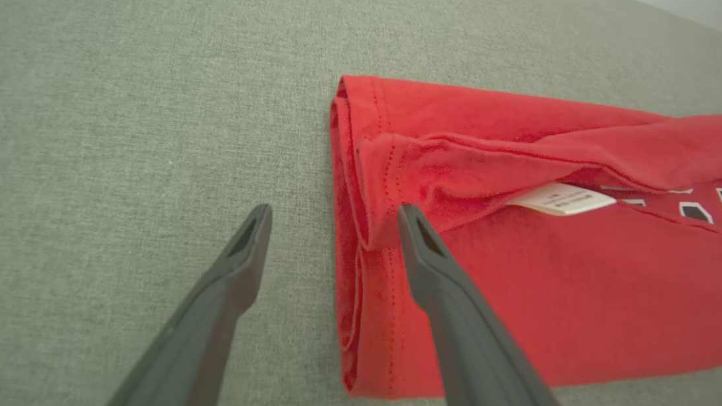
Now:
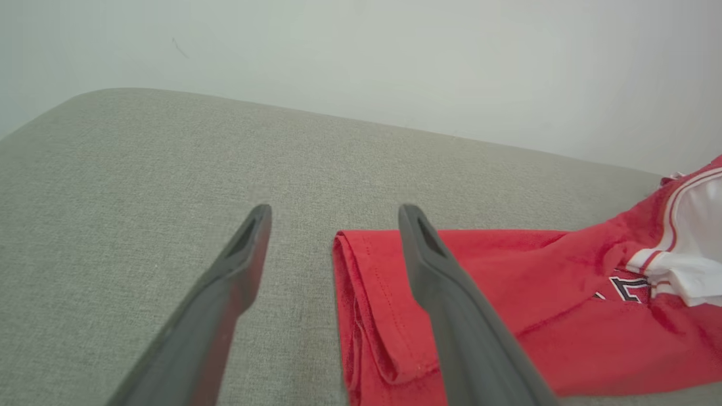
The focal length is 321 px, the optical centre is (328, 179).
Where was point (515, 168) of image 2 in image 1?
[630, 21]
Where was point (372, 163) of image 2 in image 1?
out of view
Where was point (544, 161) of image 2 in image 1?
[657, 14]
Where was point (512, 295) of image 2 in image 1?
[666, 204]
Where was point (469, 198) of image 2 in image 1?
[591, 61]
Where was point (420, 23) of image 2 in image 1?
out of view
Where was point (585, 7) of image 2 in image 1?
out of view
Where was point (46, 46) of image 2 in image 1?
out of view
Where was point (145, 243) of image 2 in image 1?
[145, 125]
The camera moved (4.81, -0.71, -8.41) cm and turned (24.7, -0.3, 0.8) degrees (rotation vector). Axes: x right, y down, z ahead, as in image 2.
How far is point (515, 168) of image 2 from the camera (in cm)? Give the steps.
Same point in image 1: (630, 21)
Lens distortion: too large to triangulate
Depth by eye: about 40.6 cm
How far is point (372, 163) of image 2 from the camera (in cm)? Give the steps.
Same point in image 1: out of view, so can't triangulate
Depth by eye: about 34.5 cm
